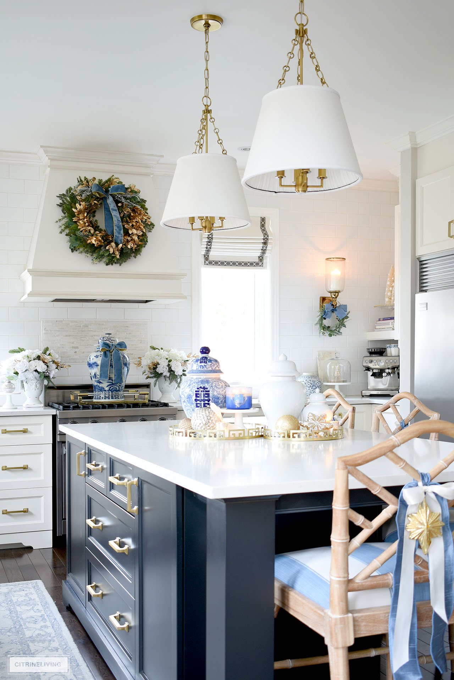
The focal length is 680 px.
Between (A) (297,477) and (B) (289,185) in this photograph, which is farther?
(B) (289,185)

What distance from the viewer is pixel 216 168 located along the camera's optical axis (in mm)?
2670

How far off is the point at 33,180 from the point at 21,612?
3.23m

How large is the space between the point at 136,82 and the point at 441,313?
2324 millimetres

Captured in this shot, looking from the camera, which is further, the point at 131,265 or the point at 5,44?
the point at 131,265

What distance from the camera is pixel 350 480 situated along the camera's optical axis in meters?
1.75

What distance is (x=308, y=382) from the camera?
17.8ft

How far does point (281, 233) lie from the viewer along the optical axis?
5.85 metres

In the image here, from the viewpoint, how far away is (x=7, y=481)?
14.6 feet

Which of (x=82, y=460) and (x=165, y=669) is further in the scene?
(x=82, y=460)

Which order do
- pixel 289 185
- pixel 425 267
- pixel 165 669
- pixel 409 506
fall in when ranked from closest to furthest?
pixel 409 506 < pixel 165 669 < pixel 289 185 < pixel 425 267

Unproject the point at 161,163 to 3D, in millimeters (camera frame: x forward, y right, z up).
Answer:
(5430, -527, 1411)

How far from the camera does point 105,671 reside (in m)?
2.57

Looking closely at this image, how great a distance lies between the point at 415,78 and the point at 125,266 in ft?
7.69

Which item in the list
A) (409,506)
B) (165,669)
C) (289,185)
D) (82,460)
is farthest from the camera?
(82,460)

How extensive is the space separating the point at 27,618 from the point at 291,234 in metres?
3.83

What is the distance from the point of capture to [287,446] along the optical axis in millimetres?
2400

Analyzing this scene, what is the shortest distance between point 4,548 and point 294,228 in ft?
11.2

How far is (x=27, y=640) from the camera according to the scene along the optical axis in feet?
9.42

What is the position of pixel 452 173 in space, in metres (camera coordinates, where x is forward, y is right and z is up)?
(4.40, 1.46, 1.08)

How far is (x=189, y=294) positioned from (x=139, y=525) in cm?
352

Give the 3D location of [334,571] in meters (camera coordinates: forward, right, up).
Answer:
(1.55, 0.25, -0.53)

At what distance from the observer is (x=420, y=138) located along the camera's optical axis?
477 cm
